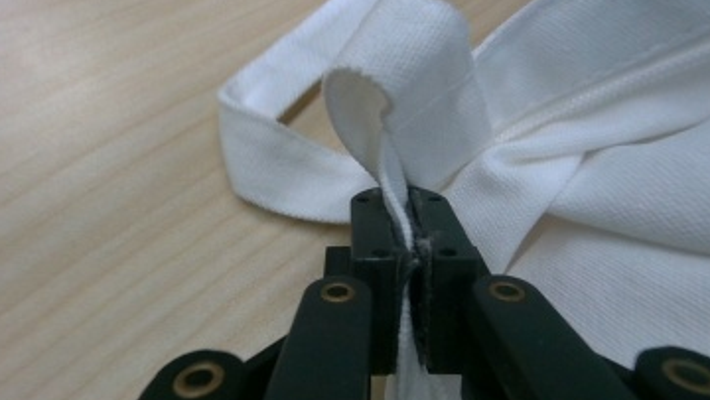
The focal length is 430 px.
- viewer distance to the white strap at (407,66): 3.5 inches.
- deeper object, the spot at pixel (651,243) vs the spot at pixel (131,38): The spot at pixel (131,38).
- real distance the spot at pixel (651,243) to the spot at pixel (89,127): 6.8 inches.
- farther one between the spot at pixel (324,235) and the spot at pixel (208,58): The spot at pixel (208,58).
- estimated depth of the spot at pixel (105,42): 6.2 inches.
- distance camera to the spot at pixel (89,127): 5.4 inches.
